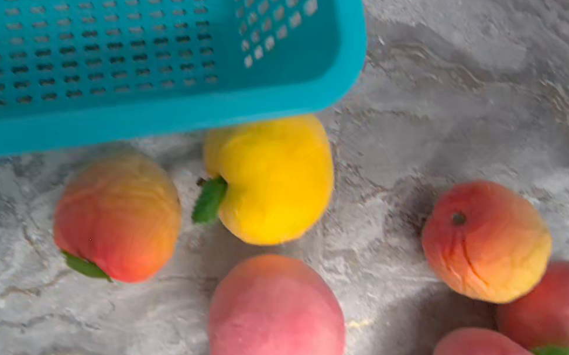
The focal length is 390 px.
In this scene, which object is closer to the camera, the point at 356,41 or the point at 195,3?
the point at 356,41

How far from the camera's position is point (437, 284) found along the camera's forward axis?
0.314 meters

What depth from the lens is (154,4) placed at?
258 mm

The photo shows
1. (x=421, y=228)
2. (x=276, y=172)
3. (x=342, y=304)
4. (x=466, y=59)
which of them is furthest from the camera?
(x=466, y=59)

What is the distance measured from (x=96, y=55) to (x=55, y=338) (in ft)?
0.563

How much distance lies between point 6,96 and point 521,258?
1.067 ft

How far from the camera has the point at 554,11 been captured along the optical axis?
37.3cm

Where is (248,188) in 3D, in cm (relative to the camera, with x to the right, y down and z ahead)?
(-2.0, 0.6, 20.6)

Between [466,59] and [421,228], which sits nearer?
[421,228]

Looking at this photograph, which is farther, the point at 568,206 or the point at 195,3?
the point at 568,206

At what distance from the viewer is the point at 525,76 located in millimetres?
357

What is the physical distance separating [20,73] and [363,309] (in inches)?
10.82

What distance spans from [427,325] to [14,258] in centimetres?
29.0

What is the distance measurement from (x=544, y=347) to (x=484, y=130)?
15.1 centimetres

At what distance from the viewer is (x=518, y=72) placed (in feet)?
1.167

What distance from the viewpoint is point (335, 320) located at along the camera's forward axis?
216 mm

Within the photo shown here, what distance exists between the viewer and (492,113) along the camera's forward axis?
343mm

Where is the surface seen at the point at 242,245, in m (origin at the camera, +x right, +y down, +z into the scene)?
(-0.030, 0.044, 0.267)

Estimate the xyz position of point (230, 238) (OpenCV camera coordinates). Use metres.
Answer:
(-0.038, 0.039, 0.265)

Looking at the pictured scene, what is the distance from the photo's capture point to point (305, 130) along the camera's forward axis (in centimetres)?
21.6

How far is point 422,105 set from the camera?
1.060 feet

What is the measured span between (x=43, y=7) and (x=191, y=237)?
16.9 cm

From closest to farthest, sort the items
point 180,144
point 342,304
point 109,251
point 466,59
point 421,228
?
point 109,251, point 180,144, point 342,304, point 421,228, point 466,59
